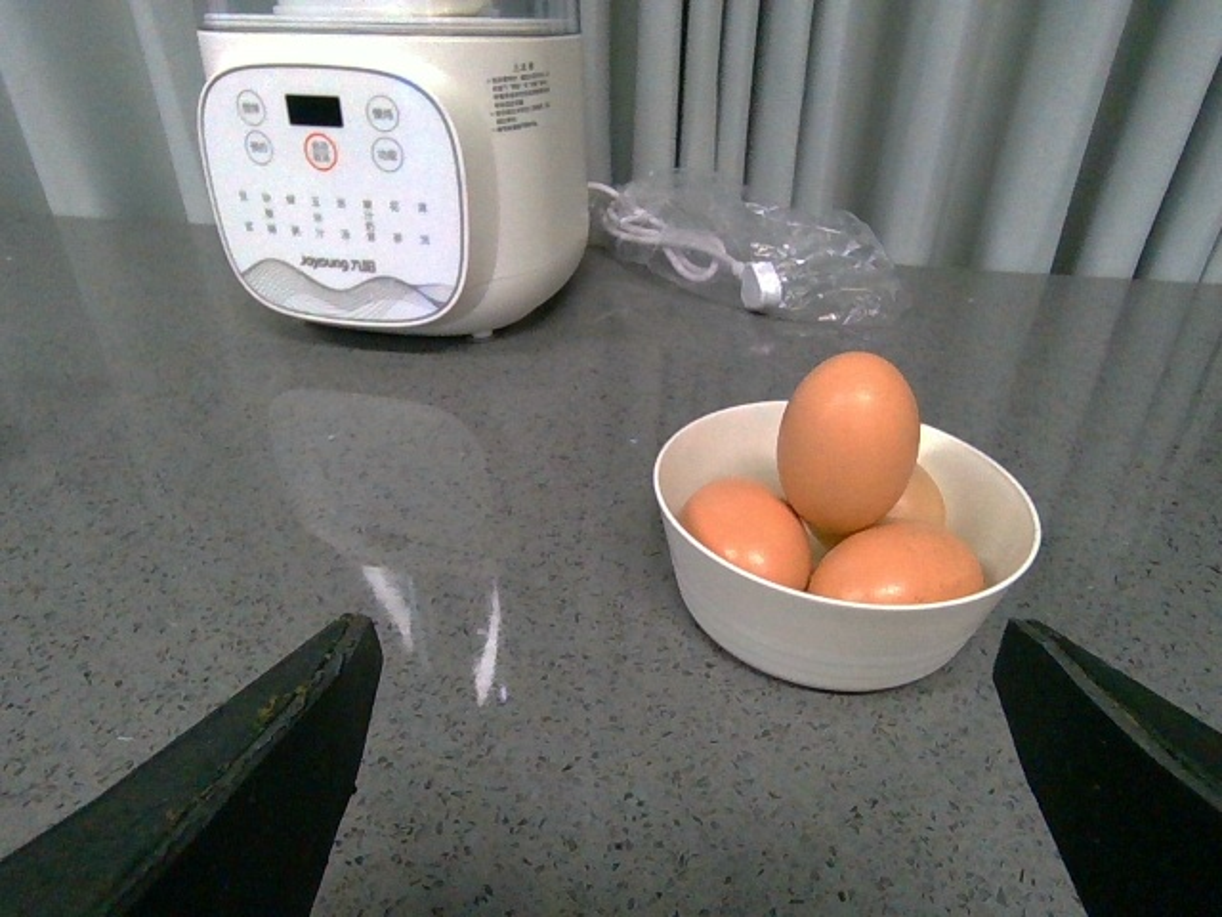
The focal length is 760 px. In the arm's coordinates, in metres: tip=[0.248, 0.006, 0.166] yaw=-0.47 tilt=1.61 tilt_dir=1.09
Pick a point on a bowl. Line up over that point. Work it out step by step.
Bowl: pixel (804, 639)
Spot straight below the gripper: below the image
Gap right in the image ≈ 0.045 m
Gap up in the image ≈ 0.087 m
Image right, in the arm's axes = (cos(yaw), sin(yaw)) = (cos(-0.47), sin(-0.47)) = (0.892, -0.453)
Image up, in the arm's axes = (-sin(yaw), cos(yaw)) = (0.453, 0.892)
Move = gap right · image right + gap up · image up = 0.045 · (0.892, -0.453) + 0.087 · (0.453, 0.892) = (0.080, 0.057) m
Goal = tip + move = (0.248, 0.006) + (0.080, 0.057) = (0.328, 0.063) m
Length of the move = √(0.080² + 0.057²) = 0.098 m
Lined up before moving (within 0.02 m)? 0.098 ≥ 0.02, so no
